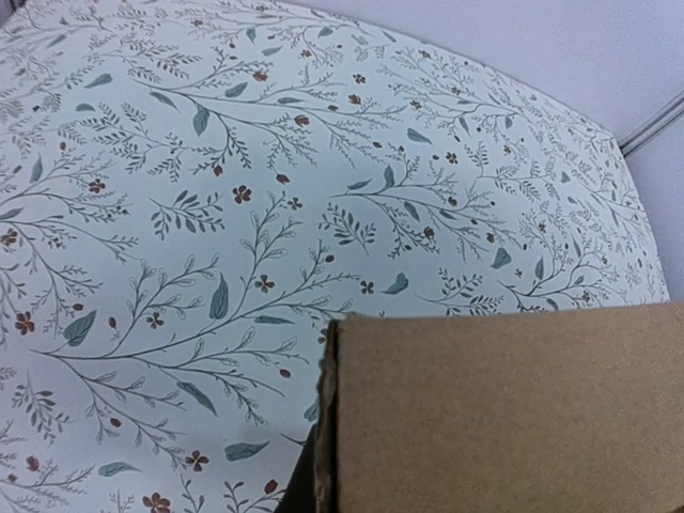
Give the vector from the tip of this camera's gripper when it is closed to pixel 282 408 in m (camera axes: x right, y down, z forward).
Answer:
(-0.040, 0.059, 0.148)

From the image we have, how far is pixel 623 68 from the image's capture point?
464 millimetres

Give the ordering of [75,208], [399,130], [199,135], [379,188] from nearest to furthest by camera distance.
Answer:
[75,208]
[199,135]
[379,188]
[399,130]

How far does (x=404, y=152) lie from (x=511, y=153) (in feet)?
0.57

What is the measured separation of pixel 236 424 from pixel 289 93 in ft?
1.02

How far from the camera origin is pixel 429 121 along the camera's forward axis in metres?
0.40

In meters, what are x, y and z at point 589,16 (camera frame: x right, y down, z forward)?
(0.392, -0.367, 0.394)

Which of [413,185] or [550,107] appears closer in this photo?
[413,185]

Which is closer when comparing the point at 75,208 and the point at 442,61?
the point at 75,208

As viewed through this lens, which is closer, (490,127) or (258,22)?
(258,22)

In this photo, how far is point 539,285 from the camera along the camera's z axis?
360mm

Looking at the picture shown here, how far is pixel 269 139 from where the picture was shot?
0.32 metres

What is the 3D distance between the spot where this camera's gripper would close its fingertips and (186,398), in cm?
17.5

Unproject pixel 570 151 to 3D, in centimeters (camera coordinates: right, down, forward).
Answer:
(37.7, -16.3, 49.8)

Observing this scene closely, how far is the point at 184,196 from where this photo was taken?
0.28 m

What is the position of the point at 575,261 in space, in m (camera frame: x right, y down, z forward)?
(0.302, 0.013, 0.398)

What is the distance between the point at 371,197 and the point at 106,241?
23.2 centimetres

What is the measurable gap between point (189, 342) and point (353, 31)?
1.418 ft

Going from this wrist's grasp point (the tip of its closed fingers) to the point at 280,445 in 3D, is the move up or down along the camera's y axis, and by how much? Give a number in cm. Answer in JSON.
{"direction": "down", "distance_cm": 8.4}

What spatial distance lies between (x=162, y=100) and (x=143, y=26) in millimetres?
143

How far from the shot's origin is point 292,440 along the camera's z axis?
0.23 metres

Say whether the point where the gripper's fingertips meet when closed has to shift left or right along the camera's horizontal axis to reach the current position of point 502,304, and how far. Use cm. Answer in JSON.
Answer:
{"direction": "right", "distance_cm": 16.2}

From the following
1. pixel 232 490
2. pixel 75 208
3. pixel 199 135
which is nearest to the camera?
pixel 232 490

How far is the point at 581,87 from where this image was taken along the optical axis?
52.5 centimetres

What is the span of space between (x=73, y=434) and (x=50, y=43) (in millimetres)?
422

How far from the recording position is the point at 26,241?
0.22 metres

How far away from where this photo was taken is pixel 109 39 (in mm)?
317
